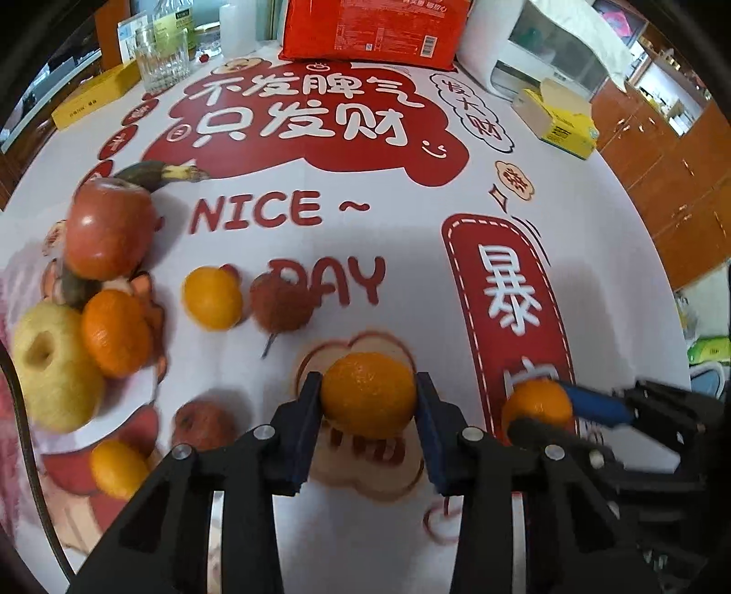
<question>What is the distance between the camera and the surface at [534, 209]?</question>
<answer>Around 22.9 centimetres.</answer>
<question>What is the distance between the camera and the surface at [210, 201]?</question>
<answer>Around 16.9 centimetres.</answer>
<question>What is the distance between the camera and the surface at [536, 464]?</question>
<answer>Around 6.1 centimetres.</answer>
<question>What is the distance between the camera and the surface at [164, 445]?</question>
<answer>Around 11.1 centimetres.</answer>
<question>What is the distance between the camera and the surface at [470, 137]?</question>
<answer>Around 25.5 centimetres.</answer>
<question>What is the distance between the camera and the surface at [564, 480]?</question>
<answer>Around 5.1 centimetres.</answer>
